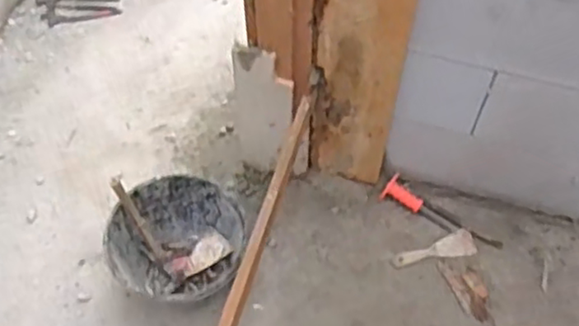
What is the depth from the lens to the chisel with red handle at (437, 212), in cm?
157.7
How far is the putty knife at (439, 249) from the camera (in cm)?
154.8
